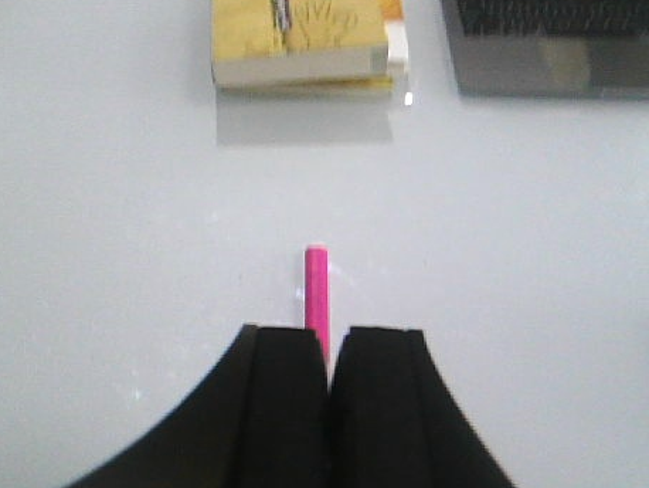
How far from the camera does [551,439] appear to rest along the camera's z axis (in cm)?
40.5

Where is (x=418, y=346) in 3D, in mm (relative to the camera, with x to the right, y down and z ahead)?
(15, 16, 110)

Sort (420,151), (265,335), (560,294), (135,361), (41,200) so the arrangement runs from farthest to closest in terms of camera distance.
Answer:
(420,151), (41,200), (560,294), (135,361), (265,335)

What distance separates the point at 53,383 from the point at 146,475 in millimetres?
383

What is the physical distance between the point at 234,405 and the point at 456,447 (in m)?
0.029

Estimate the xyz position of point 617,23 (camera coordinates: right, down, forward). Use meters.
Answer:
(0.290, -0.218, 0.683)

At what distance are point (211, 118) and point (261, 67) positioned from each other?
6.7 cm

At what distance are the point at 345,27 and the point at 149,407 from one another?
13.25 inches

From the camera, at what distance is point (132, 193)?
1.745ft

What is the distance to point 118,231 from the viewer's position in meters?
0.506

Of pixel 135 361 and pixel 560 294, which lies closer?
pixel 135 361

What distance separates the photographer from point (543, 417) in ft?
1.358

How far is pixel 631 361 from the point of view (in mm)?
440

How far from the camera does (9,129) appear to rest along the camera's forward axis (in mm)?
578

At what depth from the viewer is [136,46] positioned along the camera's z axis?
0.661 m

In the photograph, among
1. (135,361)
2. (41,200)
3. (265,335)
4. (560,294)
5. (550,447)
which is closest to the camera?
(265,335)

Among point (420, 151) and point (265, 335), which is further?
point (420, 151)

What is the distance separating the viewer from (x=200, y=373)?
1.410 feet

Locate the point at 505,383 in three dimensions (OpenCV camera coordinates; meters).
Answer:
(0.110, 0.085, 0.428)

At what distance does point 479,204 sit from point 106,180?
0.288 meters

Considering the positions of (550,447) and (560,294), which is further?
(560,294)

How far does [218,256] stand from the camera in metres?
0.491

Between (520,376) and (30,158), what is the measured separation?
0.404 metres
